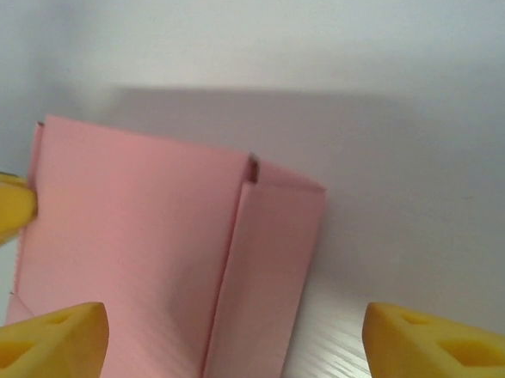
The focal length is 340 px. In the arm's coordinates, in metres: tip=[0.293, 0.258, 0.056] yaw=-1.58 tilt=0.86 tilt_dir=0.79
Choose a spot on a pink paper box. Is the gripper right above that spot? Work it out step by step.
Pink paper box: at (191, 238)
Where the gripper would land: (249, 312)
Gap right in the image ≈ -0.015 m
Gap up in the image ≈ 0.021 m
Image right, in the arm's axes = (cos(yaw), sin(yaw)) = (cos(-1.58), sin(-1.58)) = (-0.009, -1.000)
Image up, in the arm's axes = (-sin(yaw), cos(yaw)) = (1.000, -0.009)
Move = gap right * image right + gap up * image up = -0.015 * (-0.009, -1.000) + 0.021 * (1.000, -0.009) = (0.021, 0.015) m
Target = tip + move = (0.293, 0.258) + (0.021, 0.015) = (0.314, 0.273) m
Distance to move = sqrt(0.021^2 + 0.015^2) = 0.026 m
Lined up (within 0.02 m)? 0.026 >= 0.02, so no
